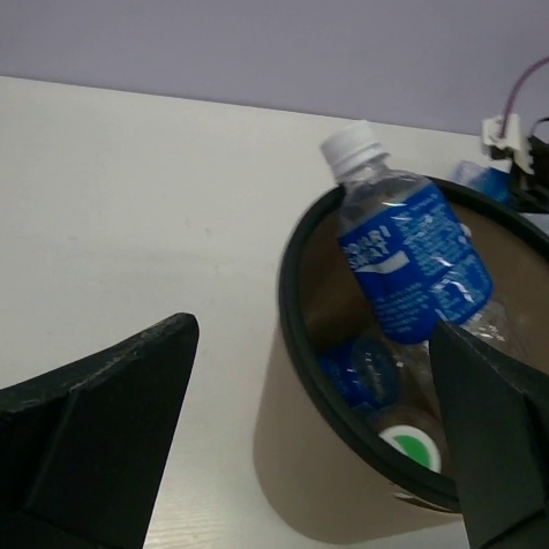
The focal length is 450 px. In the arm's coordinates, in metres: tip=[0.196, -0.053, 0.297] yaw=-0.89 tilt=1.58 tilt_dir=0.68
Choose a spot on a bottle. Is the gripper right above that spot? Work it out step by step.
Bottle: at (415, 263)
Going straight down, the gripper lands at: (222, 515)
Offset right in the image ~ 0.055 m
Offset up in the image ~ 0.062 m
Image right, in the arm's axes = (cos(yaw), sin(yaw)) = (cos(-0.89), sin(-0.89)) = (0.629, -0.777)
Image up, in the arm's axes = (-sin(yaw), cos(yaw)) = (0.777, 0.629)
Move = offset right * image right + offset up * image up = 0.055 * (0.629, -0.777) + 0.062 * (0.777, 0.629) = (0.083, -0.004) m
Goal = tip + move = (0.196, -0.053) + (0.083, -0.004) = (0.279, -0.057) m
Length of the move = sqrt(0.083**2 + (-0.004)**2) = 0.083 m
Lined up (within 0.02 m)? 0.083 >= 0.02, so no
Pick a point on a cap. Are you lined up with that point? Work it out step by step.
Cap: at (351, 145)
Going straight down, the gripper lands at: (222, 515)
Offset right in the image ~ 0.018 m
Offset up in the image ~ 0.116 m
Image right, in the arm's axes = (cos(yaw), sin(yaw)) = (cos(-0.89), sin(-0.89)) = (0.629, -0.777)
Image up, in the arm's axes = (-sin(yaw), cos(yaw)) = (0.777, 0.629)
Move = offset right * image right + offset up * image up = 0.018 * (0.629, -0.777) + 0.116 * (0.777, 0.629) = (0.101, 0.059) m
Goal = tip + move = (0.196, -0.053) + (0.101, 0.059) = (0.297, 0.006) m
Length of the move = sqrt(0.101**2 + 0.059**2) = 0.117 m
Lined up (within 0.02 m)? 0.117 >= 0.02, so no
